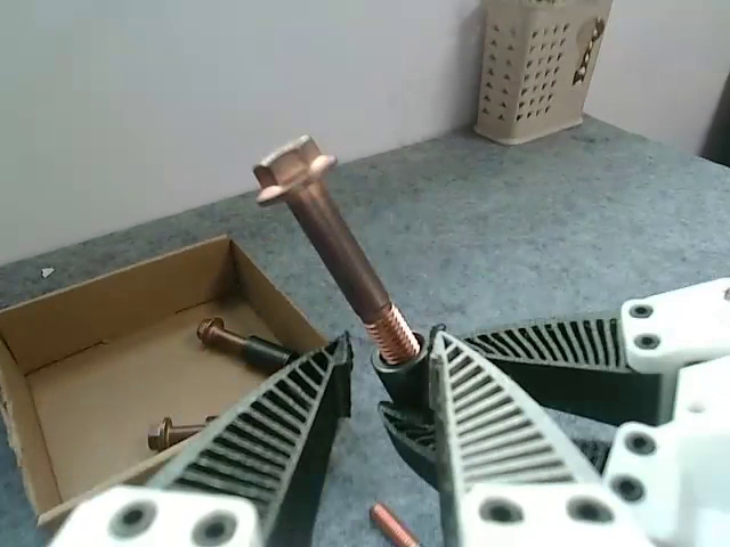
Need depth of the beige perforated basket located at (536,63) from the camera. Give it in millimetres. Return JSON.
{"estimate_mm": 586}
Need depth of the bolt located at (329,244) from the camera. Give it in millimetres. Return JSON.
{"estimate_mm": 117}
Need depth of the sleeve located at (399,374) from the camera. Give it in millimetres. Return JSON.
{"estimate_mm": 144}
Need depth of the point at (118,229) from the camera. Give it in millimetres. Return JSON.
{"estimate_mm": 471}
